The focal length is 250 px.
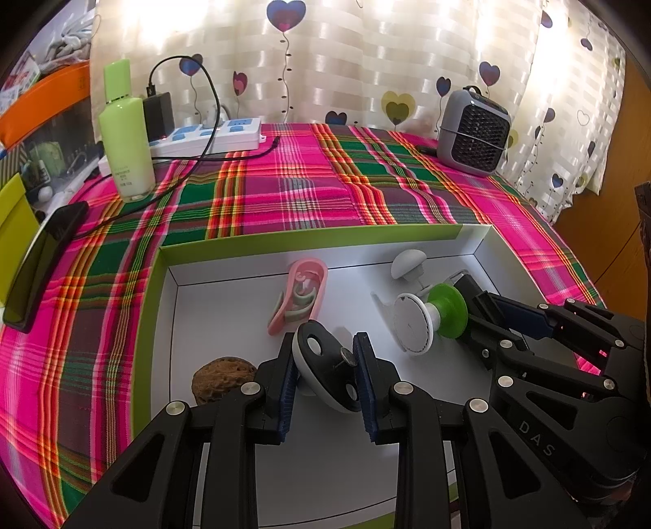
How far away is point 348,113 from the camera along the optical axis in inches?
15.48

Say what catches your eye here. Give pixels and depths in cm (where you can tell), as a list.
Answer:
- green bottle [125,134]
- walnut [219,377]: 8.7 cm
- black-and-grey disc [321,366]: 9.7 cm
- tray [163,309]: 11.5 cm

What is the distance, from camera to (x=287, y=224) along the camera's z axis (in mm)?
191

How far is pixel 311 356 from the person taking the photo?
0.315 feet

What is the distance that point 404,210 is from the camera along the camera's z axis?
22.4 cm

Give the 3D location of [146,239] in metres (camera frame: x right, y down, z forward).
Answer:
(-0.145, -0.030, 0.165)

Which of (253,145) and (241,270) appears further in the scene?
(253,145)

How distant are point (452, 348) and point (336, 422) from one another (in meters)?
0.083

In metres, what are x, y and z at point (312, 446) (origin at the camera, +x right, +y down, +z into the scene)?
(-0.006, 0.078, 0.097)

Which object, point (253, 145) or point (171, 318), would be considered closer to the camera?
point (171, 318)

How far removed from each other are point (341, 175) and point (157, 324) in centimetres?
22.5

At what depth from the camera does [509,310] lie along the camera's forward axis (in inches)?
4.87

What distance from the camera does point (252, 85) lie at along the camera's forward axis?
322mm

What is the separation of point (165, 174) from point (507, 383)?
348mm

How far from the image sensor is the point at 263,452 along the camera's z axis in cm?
9.2

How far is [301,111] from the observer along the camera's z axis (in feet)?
1.235

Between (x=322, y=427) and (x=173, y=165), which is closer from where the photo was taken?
(x=322, y=427)

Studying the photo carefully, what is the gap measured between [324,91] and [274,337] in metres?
0.423
